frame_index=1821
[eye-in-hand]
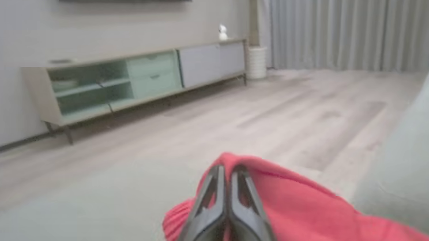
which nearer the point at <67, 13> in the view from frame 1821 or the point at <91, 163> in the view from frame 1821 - The point at <91, 163> in the view from frame 1821
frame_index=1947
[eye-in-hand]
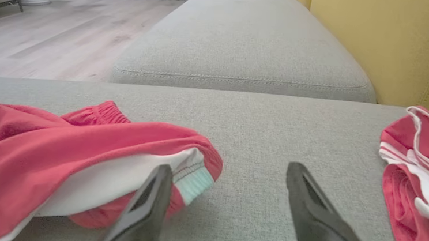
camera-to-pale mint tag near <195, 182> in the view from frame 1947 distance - 0.15 meters
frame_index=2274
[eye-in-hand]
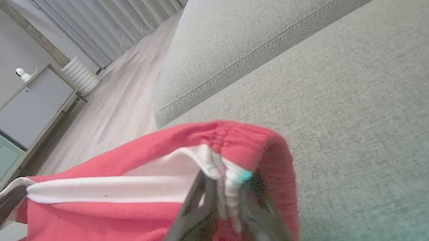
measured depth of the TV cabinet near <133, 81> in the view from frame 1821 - 2.14 meters
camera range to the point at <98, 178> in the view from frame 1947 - 0.15 meters
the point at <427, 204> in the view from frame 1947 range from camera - 0.17 meters
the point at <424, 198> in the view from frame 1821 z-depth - 0.40 meters
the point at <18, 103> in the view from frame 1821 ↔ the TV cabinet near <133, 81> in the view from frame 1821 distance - 0.75 meters
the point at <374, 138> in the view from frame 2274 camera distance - 0.13 meters
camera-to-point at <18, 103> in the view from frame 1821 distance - 1.92 meters
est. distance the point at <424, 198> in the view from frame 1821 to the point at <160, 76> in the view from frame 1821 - 2.10 meters
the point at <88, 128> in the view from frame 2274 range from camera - 2.18 meters
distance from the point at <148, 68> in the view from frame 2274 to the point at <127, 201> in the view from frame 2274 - 2.31 meters
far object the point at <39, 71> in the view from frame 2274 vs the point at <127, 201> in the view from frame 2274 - The point at <39, 71> in the view from frame 2274
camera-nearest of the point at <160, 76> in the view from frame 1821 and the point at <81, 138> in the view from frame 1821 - The point at <81, 138> in the view from frame 1821
